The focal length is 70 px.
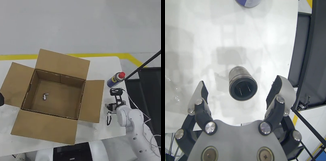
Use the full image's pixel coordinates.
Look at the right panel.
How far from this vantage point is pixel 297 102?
1.882ft

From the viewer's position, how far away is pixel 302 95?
55.5 cm

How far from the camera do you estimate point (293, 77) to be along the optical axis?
78.6 centimetres

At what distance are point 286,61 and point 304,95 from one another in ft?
1.698

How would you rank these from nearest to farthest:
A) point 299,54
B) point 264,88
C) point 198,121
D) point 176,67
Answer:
point 198,121
point 176,67
point 264,88
point 299,54

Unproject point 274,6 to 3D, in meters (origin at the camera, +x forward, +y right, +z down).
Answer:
(0.141, 0.063, -0.158)

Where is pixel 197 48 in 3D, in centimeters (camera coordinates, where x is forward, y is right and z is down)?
(14.7, -10.5, -7.0)

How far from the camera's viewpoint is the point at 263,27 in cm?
15.5

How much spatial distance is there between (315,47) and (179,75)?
679mm

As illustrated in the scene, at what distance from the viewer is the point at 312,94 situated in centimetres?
56.6

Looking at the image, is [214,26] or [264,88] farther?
[264,88]

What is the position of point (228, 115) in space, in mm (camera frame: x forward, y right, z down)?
(244, -59, 119)

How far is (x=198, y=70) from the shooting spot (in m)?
0.166

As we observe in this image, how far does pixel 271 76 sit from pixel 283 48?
7.7cm

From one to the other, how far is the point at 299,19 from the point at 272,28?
753 mm

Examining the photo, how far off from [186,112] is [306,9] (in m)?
1.283

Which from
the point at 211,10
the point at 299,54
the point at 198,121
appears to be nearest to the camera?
the point at 198,121

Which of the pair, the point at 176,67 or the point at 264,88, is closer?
the point at 176,67

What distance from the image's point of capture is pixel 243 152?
4.7cm

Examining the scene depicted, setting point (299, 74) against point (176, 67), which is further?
point (299, 74)

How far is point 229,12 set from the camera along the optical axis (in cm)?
13.2

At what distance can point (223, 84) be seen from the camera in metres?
0.194

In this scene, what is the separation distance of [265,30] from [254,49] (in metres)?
0.050
